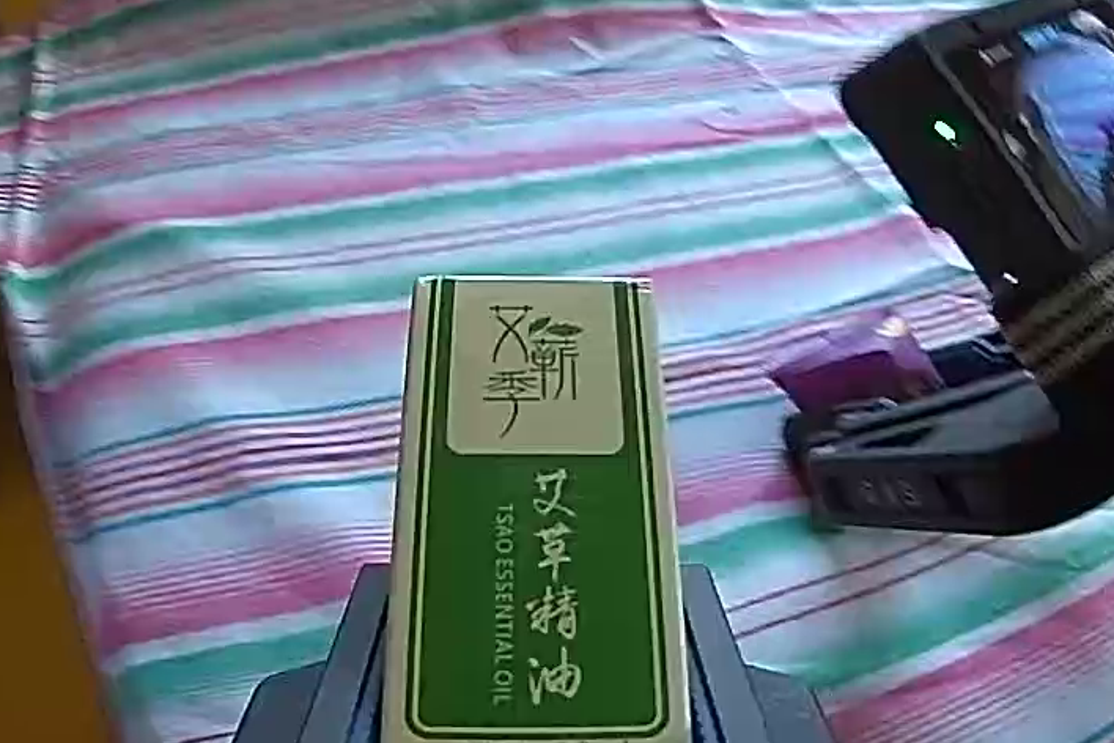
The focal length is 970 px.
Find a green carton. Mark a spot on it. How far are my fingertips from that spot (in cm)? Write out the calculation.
Where the fingertips would meet: at (529, 590), depth ≈ 13.1 cm
Green carton: at (534, 573), depth ≈ 9.8 cm
Forward = object depth - fingertip depth = 9.8 - 13.1 = -3.3 cm
Right of the fingertips ≈ 0.1 cm
Down from the fingertips ≈ -1.1 cm
Distance = √(forward² + right² + down²) = √((-3.3)² + 0.1² + (-1.1)²) = 3.5 cm
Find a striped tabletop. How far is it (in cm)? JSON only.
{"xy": [397, 117], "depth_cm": 42.3}
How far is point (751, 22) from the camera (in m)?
0.504
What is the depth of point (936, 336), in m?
0.336
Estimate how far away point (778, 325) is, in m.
0.335
